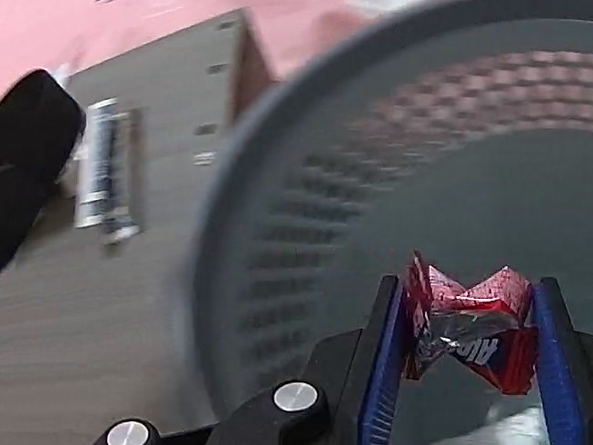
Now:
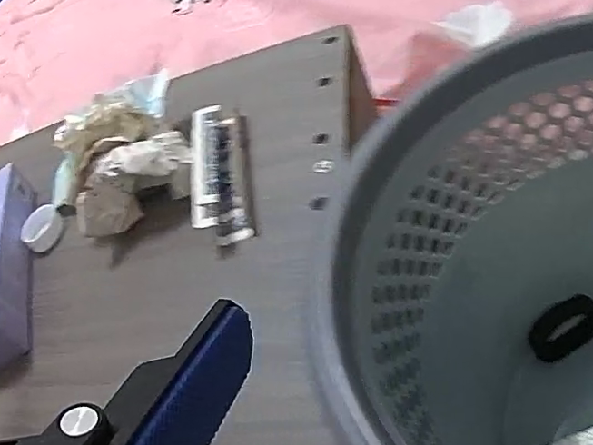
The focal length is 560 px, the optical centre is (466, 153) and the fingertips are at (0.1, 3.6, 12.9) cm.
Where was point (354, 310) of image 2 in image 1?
[216, 308]
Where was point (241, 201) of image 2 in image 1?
[127, 198]
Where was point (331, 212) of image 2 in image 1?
[197, 208]
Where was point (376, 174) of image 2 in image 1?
[245, 167]
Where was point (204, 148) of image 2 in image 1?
[96, 143]
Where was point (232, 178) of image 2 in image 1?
[121, 173]
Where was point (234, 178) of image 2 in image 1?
[122, 173]
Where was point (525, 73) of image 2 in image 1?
[410, 52]
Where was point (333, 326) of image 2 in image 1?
[193, 326]
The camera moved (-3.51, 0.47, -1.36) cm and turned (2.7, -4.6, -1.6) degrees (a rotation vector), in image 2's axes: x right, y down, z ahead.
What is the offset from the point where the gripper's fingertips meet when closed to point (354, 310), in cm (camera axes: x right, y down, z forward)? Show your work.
Match in image 1: (216, 308)
Lens distortion: too large to triangulate
Depth by eye ≈ 20.2 cm
Right of the camera ≈ -4.2 cm
Down from the camera ≈ 5.9 cm
Offset = (right, down, depth) - fingertips = (-4.2, 5.9, 20.2) - (0.1, 3.6, 12.9) = (-4.3, 2.3, 7.3) cm
Would closing now pinch that exact spot? no
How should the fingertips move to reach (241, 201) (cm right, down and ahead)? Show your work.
Match in image 1: (127, 198)
Lens distortion: too large to triangulate
Depth by eye ≈ 26.0 cm
Right of the camera ≈ -11.1 cm
Down from the camera ≈ 2.4 cm
Offset = (right, down, depth) - fingertips = (-11.1, 2.4, 26.0) - (0.1, 3.6, 12.9) = (-11.2, -1.2, 13.1) cm
Would closing now pinch that exact spot? no
